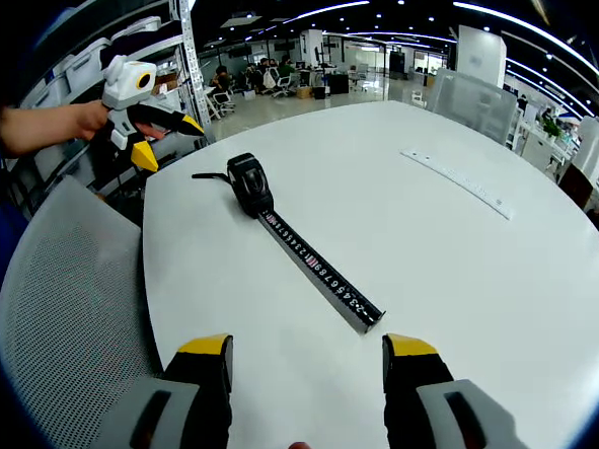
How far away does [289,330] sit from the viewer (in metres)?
0.201

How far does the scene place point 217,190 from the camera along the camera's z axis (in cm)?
40.9

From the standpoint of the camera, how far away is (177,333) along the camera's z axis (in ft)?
0.659

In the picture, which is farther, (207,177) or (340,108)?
(340,108)

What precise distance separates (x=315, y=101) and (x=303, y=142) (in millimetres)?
4193

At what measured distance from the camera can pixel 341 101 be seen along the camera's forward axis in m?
3.802

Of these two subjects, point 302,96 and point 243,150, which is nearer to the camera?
point 243,150

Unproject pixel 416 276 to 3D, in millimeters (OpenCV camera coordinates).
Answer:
(142, 61, 230)

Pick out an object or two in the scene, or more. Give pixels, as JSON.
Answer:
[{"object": "grey mesh chair", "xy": [71, 323]}]

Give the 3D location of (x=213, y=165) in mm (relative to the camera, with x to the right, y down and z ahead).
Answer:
(-215, -150, 497)

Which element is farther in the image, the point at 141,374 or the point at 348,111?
the point at 348,111

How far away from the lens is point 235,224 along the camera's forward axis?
1.071 feet

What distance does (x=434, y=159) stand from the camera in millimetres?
432

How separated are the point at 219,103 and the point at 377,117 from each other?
439.1cm

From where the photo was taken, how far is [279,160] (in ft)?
1.524

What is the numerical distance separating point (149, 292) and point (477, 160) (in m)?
0.804

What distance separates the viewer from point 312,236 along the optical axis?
292 mm

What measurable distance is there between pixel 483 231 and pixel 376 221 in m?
0.200
